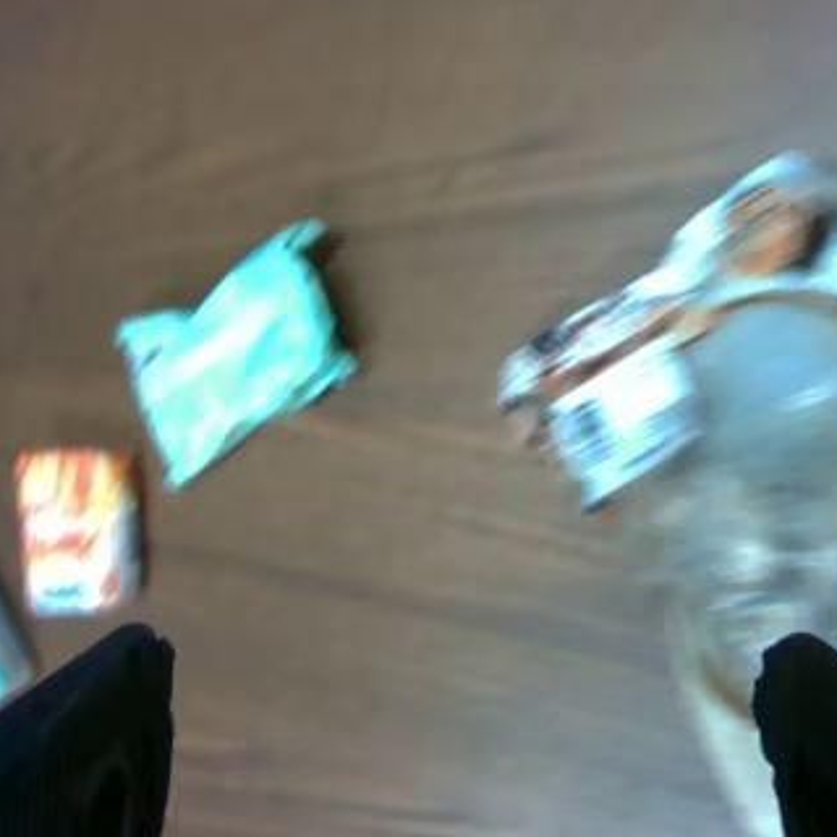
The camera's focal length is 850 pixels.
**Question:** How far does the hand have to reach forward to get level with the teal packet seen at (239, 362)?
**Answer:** about 24.8 cm

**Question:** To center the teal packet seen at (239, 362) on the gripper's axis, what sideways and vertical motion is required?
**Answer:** 10.6 cm to the left, 7.5 cm down

